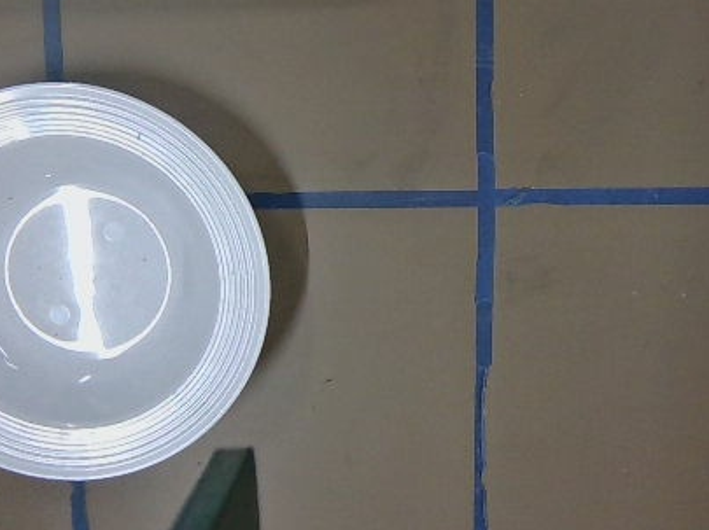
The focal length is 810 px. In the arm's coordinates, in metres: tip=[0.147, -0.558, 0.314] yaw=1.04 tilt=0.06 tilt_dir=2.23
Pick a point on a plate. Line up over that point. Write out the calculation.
Plate: at (72, 265)
Where the gripper would land: (451, 234)
Gap right in the picture ≈ -0.218 m
Gap up in the picture ≈ -0.012 m
Picture right, in the arm's axes = (cos(yaw), sin(yaw)) = (cos(1.04), sin(1.04)) = (0.506, 0.862)
Picture up, in the arm's axes = (-sin(yaw), cos(yaw)) = (-0.862, 0.506)
Move = gap right * picture right + gap up * picture up = -0.218 * (0.506, 0.862) + (-0.012) * (-0.862, 0.506) = (-0.100, -0.194) m
Target = tip + move = (0.147, -0.558) + (-0.100, -0.194) = (0.047, -0.752) m
Length of the move = sqrt((-0.100)^2 + (-0.194)^2) = 0.218 m
Already lined up (within 0.02 m)? 0.218 >= 0.02, so no
